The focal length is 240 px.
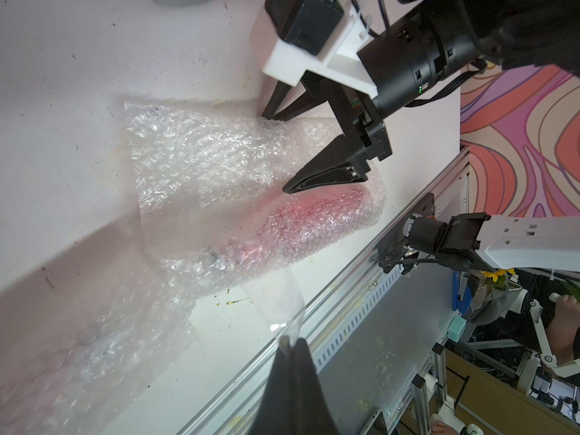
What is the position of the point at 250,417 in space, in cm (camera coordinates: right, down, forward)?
(-5.5, 25.9, 33.9)

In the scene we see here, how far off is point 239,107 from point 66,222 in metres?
0.168

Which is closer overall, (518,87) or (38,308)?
(38,308)

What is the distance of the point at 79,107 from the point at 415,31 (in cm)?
25.0

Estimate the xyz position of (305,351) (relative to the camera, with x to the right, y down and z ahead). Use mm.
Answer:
(6, 44, 86)

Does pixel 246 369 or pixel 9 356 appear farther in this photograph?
pixel 246 369

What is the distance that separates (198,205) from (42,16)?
153mm

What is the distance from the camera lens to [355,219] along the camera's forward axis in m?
0.281

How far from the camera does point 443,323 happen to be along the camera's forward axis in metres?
0.758

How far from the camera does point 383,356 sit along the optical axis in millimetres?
553

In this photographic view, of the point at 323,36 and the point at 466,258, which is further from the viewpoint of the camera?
the point at 466,258

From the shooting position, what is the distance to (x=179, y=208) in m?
0.225

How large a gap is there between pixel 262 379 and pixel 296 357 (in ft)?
1.017

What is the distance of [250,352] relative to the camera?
317 millimetres

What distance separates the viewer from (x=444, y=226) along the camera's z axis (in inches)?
17.16

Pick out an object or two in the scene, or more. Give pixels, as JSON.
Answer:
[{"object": "clear strip", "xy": [281, 305]}]

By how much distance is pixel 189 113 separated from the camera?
0.214m

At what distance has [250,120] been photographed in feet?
0.821
